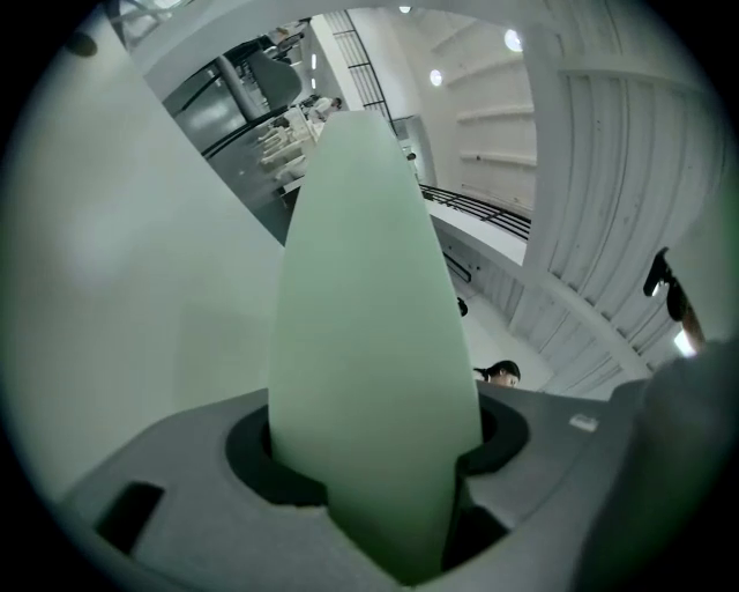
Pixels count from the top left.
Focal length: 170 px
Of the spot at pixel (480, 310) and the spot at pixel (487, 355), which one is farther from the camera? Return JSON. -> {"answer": "spot at pixel (480, 310)"}
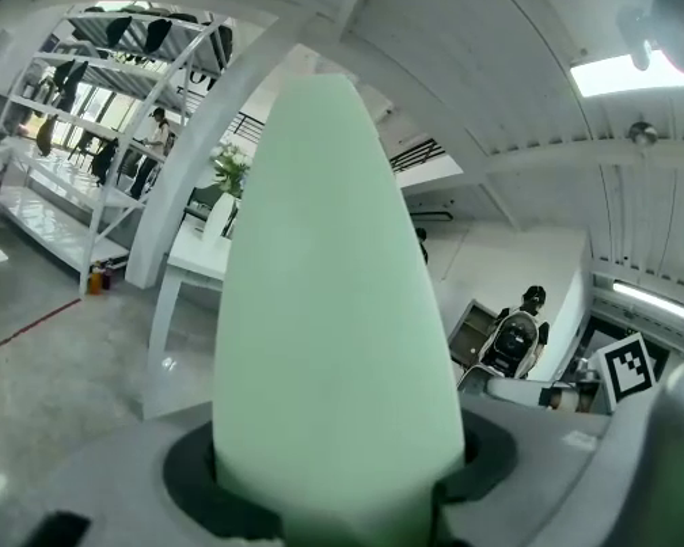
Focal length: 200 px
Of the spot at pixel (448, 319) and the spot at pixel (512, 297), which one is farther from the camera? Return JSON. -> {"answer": "spot at pixel (448, 319)"}
